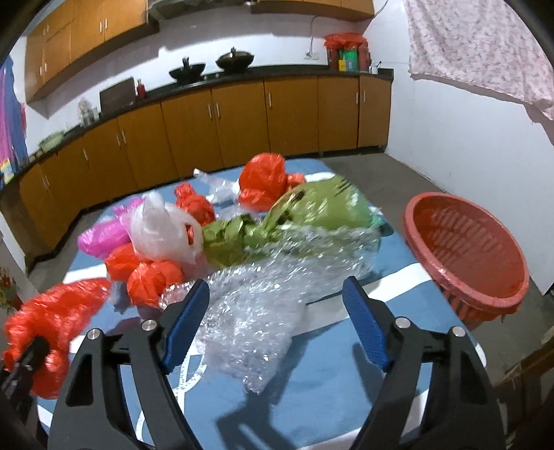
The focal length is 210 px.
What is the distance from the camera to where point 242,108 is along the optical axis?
1351mm

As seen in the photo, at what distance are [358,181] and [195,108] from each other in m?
1.266

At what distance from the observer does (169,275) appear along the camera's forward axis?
0.489 feet

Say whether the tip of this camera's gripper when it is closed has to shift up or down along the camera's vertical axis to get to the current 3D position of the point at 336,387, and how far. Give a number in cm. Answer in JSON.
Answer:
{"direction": "down", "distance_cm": 9.5}

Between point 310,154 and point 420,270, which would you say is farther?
point 310,154

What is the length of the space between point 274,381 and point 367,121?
1.962 meters

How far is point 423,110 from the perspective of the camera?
3.914 ft

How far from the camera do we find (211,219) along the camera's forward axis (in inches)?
9.86

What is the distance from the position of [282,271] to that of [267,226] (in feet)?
0.111

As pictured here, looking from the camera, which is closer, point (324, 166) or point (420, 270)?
point (420, 270)

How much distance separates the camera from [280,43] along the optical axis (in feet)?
4.832

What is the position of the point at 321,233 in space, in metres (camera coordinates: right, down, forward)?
(0.031, 0.005, 0.151)

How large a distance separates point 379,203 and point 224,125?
1181 millimetres

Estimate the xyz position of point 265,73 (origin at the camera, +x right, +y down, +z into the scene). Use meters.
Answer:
(-0.088, -1.072, 1.221)

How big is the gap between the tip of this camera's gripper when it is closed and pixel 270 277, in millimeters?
21

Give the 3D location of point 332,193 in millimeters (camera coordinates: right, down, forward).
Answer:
(43, -25, 163)

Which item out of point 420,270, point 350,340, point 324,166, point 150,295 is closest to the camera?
point 150,295

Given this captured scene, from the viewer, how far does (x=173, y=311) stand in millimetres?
77

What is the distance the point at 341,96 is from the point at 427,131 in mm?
744

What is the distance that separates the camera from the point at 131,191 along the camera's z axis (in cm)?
147.7

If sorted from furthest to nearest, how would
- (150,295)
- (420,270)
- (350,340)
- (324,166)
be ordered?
(324,166) > (420,270) > (350,340) > (150,295)

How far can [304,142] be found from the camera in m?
1.622

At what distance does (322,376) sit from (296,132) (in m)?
1.655

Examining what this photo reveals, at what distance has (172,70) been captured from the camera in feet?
3.827

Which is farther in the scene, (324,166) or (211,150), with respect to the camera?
(211,150)

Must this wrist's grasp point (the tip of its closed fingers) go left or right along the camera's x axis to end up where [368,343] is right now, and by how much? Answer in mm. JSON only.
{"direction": "right", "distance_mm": 36}

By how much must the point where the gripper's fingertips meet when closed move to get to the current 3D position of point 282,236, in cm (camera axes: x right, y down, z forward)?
(0.2, -2.9, 2.1)
